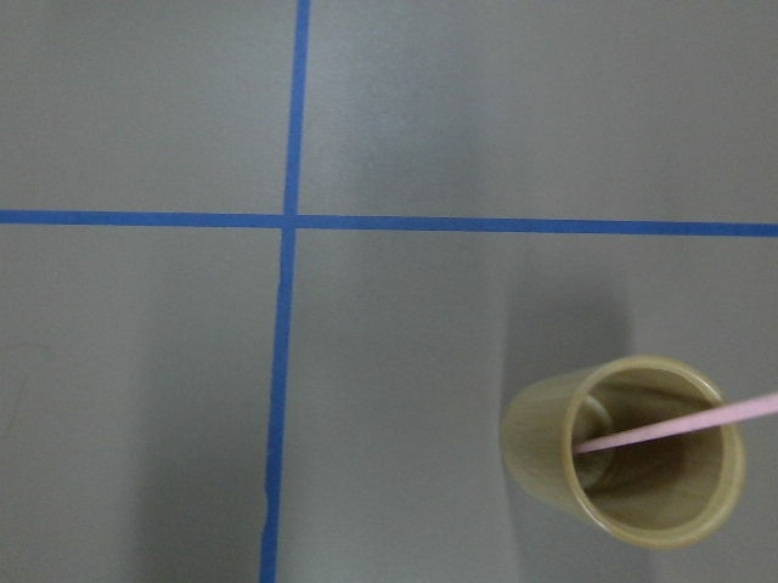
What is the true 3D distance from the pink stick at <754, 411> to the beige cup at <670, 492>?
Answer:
My estimate is 6.9 centimetres.
